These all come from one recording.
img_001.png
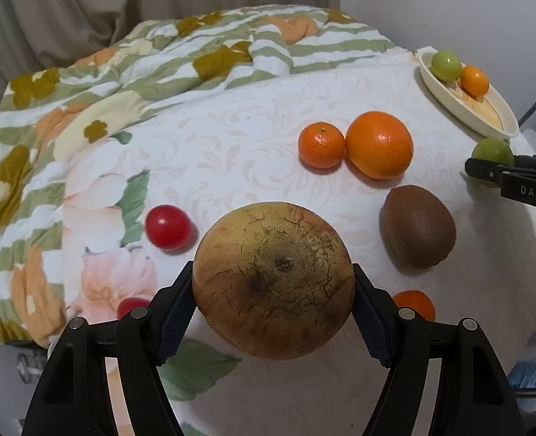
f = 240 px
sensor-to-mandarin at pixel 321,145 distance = 0.16 metres
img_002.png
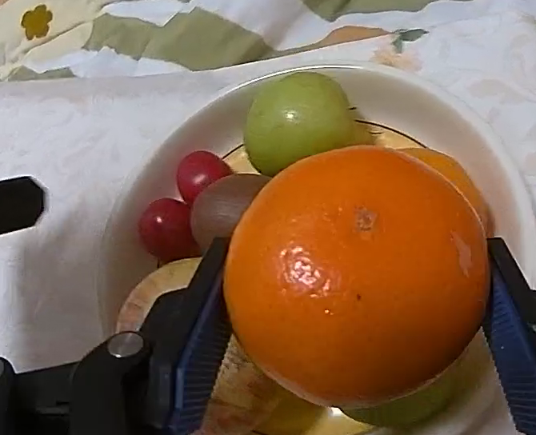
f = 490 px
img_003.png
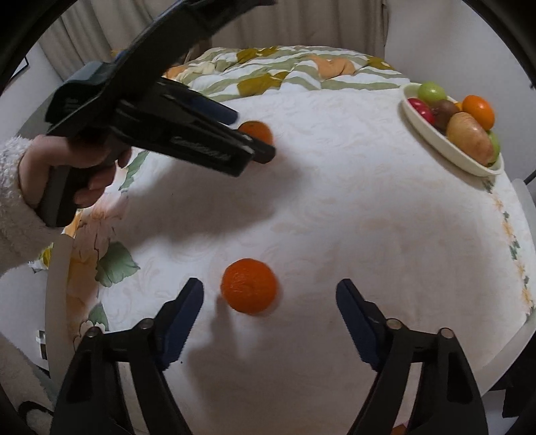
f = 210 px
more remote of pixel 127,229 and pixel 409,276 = pixel 127,229
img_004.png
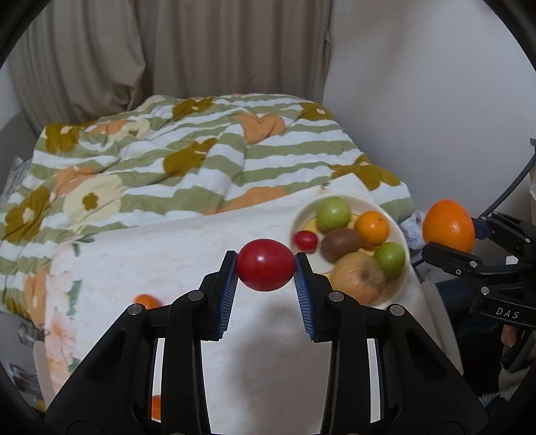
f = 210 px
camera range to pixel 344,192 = 0.37 metres
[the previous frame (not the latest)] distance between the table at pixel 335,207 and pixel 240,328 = 0.12 metres
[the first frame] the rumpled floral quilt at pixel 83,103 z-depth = 0.49 metres
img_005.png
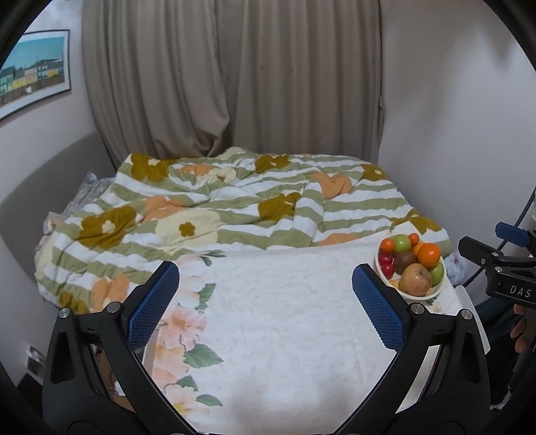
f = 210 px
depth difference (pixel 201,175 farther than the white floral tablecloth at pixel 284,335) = 0.77 metres
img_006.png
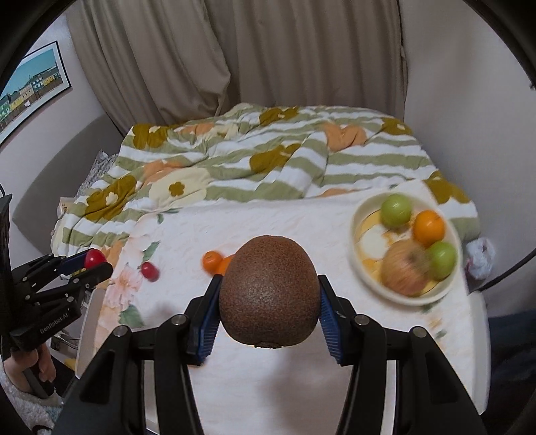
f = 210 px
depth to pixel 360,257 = 0.27 metres
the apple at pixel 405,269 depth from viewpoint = 0.19 metres
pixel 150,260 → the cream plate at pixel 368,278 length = 0.37 metres
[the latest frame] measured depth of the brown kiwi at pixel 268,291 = 0.09 metres
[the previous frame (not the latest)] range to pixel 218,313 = 0.34 metres
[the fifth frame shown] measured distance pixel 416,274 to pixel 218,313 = 0.39 metres
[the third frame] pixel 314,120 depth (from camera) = 0.22 metres
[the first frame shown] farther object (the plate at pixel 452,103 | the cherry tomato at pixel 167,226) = the plate
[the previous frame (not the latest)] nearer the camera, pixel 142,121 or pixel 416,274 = pixel 416,274
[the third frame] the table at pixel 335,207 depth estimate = 0.16 metres
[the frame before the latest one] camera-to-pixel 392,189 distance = 0.96 metres
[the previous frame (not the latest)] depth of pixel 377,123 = 1.24 metres
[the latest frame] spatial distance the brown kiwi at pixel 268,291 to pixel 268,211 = 0.28 metres
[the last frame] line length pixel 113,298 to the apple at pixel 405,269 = 0.48 metres
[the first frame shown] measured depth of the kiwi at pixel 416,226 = 0.12 metres
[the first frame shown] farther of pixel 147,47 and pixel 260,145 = pixel 147,47
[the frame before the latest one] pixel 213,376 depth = 0.24 metres
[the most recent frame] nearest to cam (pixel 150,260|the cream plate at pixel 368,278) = the cream plate at pixel 368,278
